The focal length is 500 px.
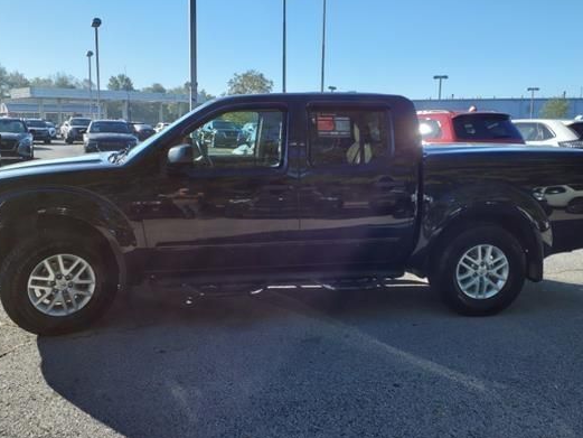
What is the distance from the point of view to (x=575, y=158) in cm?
461

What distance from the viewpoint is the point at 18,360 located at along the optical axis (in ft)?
12.1

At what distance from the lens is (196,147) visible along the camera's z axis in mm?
4237

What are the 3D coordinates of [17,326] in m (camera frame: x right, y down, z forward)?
(-2.30, 0.90, 4.25)

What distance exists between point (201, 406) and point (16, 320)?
1872 mm

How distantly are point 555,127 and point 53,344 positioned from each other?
10.4 metres

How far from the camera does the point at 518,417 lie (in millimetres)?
2996

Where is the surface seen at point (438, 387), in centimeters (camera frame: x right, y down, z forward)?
(96, 109, 333)

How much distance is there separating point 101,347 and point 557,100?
255 feet

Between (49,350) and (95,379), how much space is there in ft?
2.21

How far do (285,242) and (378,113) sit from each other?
1395 mm

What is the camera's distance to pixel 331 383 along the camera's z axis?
3.36m

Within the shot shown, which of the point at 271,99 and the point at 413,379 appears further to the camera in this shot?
the point at 271,99

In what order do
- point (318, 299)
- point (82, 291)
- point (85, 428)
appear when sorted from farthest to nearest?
1. point (318, 299)
2. point (82, 291)
3. point (85, 428)

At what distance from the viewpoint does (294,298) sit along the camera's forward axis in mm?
5039

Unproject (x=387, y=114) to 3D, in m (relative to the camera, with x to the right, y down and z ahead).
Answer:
(0.84, -0.91, 4.38)

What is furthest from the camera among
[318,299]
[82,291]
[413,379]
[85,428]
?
[318,299]

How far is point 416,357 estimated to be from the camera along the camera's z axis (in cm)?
375

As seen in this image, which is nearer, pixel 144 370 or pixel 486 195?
pixel 144 370

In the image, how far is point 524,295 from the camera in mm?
5174

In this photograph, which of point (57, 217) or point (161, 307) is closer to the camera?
point (57, 217)

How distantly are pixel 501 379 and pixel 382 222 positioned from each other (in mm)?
1514

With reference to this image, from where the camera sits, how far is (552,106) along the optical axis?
222 ft
